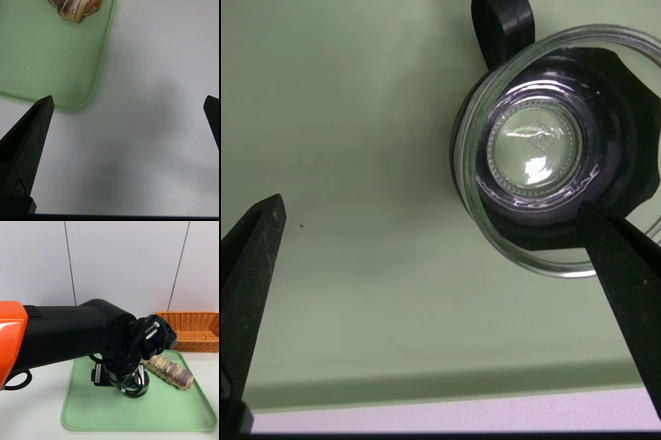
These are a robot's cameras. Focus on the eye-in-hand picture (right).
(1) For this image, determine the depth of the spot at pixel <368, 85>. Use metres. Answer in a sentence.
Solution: The spot at pixel <368, 85> has a depth from the camera of 0.161 metres.
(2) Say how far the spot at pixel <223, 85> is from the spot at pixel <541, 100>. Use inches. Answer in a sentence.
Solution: In the real scene, the spot at pixel <223, 85> and the spot at pixel <541, 100> are separated by 5.2 inches, point to point.
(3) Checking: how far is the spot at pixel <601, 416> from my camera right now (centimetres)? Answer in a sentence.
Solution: The spot at pixel <601, 416> sits 21.4 centimetres from the camera.
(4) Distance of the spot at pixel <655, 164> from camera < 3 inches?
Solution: No
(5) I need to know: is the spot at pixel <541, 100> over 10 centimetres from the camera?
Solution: Yes
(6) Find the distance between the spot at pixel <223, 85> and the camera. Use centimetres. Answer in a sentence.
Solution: The spot at pixel <223, 85> lies at roughly 15.4 centimetres from the camera.
